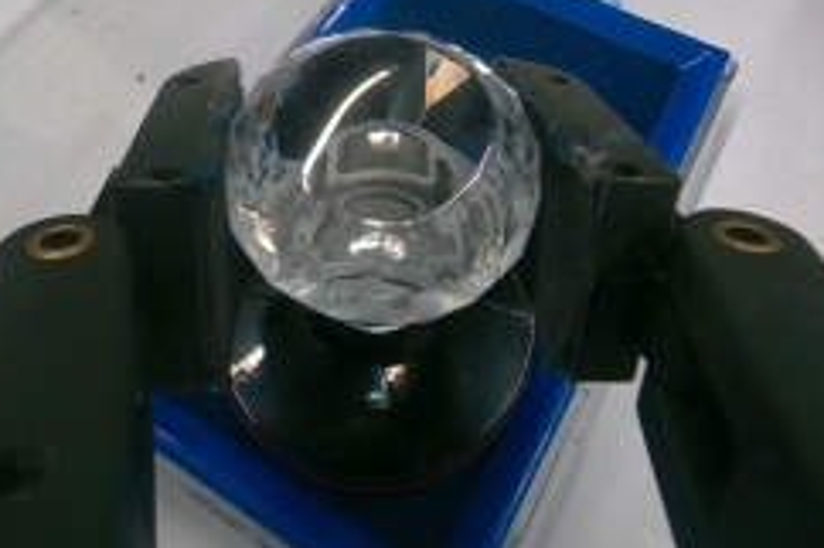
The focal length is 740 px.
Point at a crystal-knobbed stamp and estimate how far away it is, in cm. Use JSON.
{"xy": [383, 178], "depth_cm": 8.9}
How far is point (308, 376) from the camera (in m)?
0.103
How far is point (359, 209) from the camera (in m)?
0.088
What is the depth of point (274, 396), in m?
0.103
